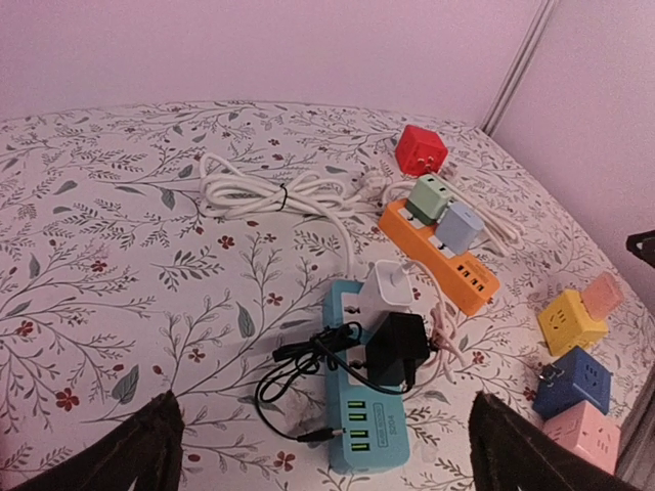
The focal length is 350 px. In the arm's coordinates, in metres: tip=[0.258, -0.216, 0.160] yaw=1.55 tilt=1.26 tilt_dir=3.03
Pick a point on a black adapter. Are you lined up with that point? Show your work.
Black adapter: pixel (396, 350)
Spot straight below the gripper: (261, 476)
Error right in the picture ≈ 0.068 m
Error up in the picture ≈ 0.071 m
Picture right, in the arm's axes = (cos(yaw), sin(yaw)) = (cos(1.55), sin(1.55)) = (0.021, 1.000)
Picture up, in the arm's axes = (-sin(yaw), cos(yaw)) = (-1.000, 0.021)
Move = error right × picture right + error up × picture up = 0.068 × (0.021, 1.000) + 0.071 × (-1.000, 0.021) = (-0.070, 0.069) m
New position = tip + move = (0.258, -0.216) + (-0.070, 0.069) = (0.188, -0.147) m
Distance to move = √((-0.070)² + 0.069²) = 0.098 m
Lined up (within 0.02 m)? 0.098 ≥ 0.02, so no
